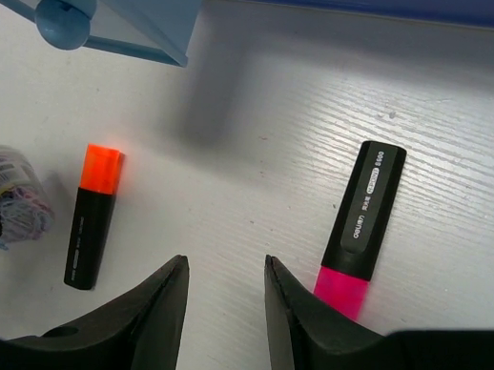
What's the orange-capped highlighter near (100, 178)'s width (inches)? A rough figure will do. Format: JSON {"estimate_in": 1}
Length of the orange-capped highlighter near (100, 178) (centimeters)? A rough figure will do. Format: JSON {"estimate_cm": 10}
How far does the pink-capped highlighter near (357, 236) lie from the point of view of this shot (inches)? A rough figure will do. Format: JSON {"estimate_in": 8}
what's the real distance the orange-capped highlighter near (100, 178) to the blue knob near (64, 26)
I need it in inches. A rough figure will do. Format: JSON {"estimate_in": 5}
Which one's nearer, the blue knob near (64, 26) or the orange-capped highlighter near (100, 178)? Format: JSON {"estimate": "blue knob"}
